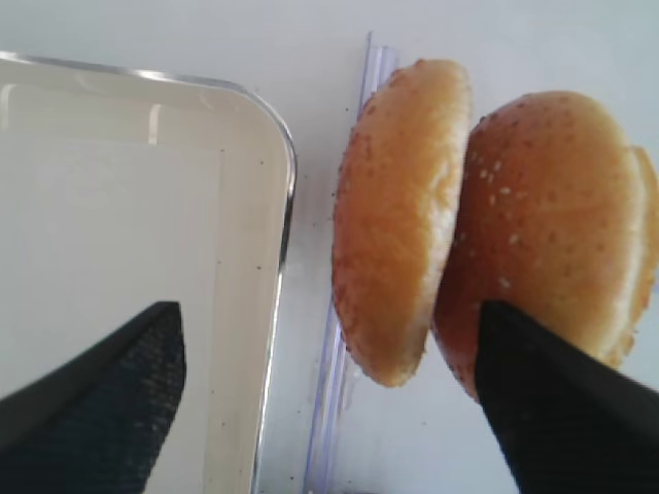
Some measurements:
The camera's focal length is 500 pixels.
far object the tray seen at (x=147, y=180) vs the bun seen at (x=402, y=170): The tray
